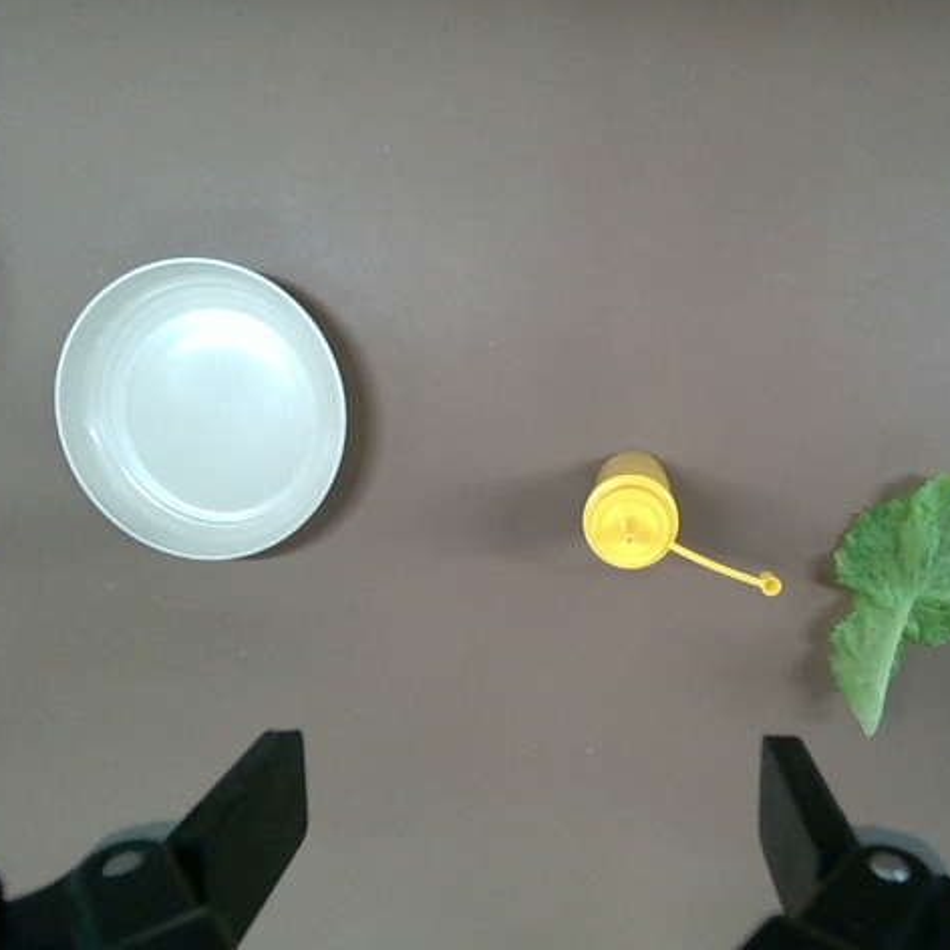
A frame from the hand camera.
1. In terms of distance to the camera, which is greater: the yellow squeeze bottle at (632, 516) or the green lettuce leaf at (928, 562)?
Seen from the camera, of the yellow squeeze bottle at (632, 516) and the green lettuce leaf at (928, 562) the further one is the green lettuce leaf.
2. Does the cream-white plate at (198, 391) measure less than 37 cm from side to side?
yes
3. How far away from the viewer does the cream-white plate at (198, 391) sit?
In camera coordinates, the cream-white plate at (198, 391) has a depth of 52.7 cm.
